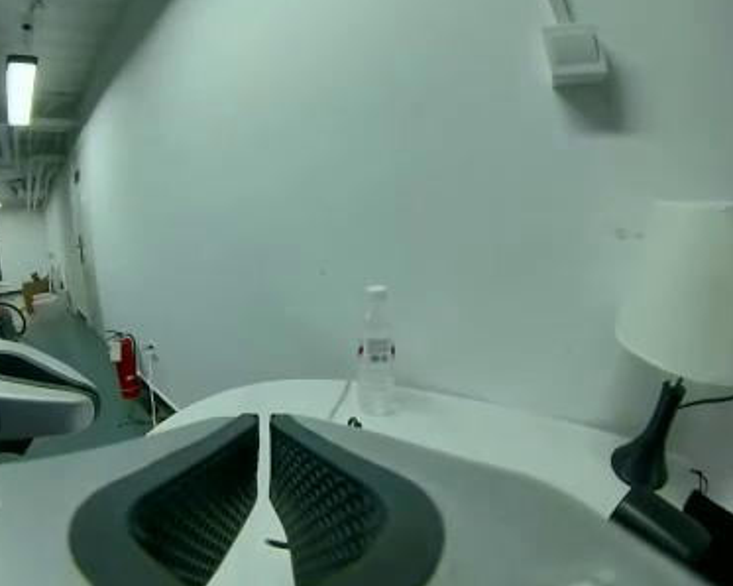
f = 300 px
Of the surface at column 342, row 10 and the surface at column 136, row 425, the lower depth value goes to the surface at column 342, row 10.
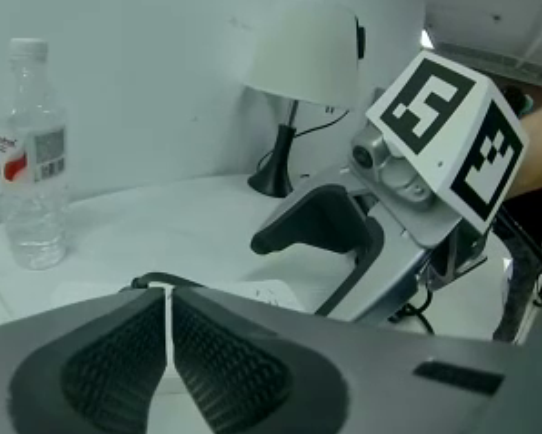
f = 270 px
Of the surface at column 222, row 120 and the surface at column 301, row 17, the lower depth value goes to the surface at column 301, row 17.
